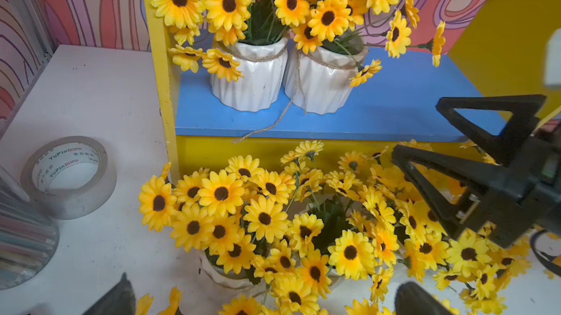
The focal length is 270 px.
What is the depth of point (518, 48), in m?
0.398
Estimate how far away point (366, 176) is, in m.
0.345
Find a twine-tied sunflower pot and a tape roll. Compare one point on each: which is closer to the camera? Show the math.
Twine-tied sunflower pot: at (249, 94), depth ≈ 30.2 cm
Tape roll: at (67, 152), depth ≈ 37.9 cm
Depths: 30.2 < 37.9
Closer to the camera: twine-tied sunflower pot
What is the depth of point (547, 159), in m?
0.182
